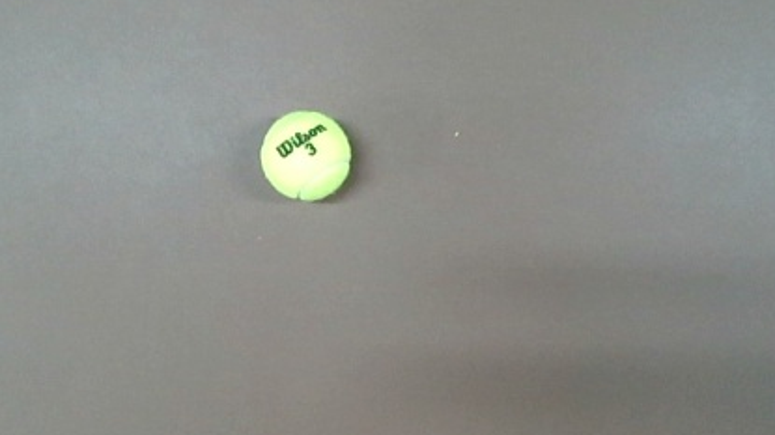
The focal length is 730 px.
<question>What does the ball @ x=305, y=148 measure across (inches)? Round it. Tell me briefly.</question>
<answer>Somewhere near 3 in.</answer>
